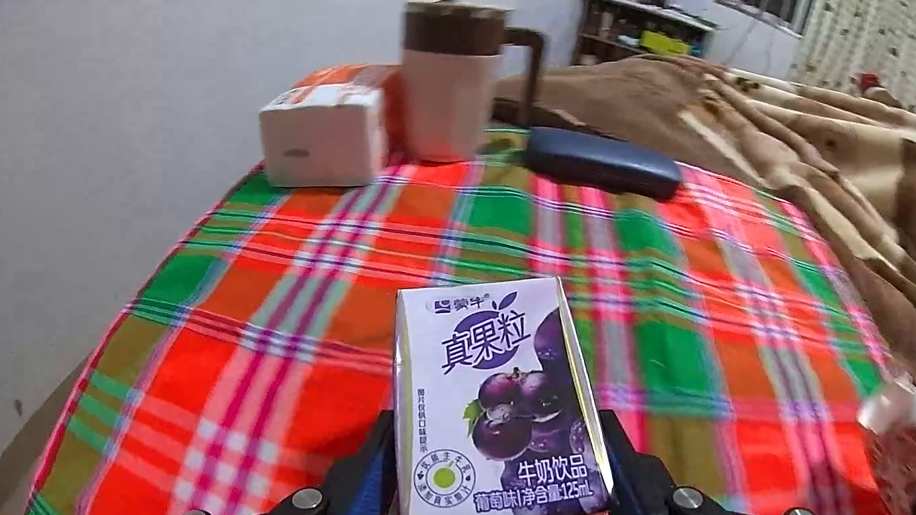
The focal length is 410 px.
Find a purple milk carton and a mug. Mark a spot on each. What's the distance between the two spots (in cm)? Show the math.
Purple milk carton: at (498, 423), depth ≈ 9.6 cm
Mug: at (454, 41), depth ≈ 25.3 cm
Gap in the image plane ≈ 22.8 cm
Depth gap = 25.3 - 9.6 = 15.7 cm
Total distance = √(gap in the image plane² + depth gap²) = √(22.8² + 15.7²) = 27.7 cm
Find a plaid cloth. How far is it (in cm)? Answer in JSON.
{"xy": [731, 345], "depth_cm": 21.9}
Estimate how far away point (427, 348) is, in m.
0.108
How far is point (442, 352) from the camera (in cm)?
10.8
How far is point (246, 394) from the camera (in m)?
0.157
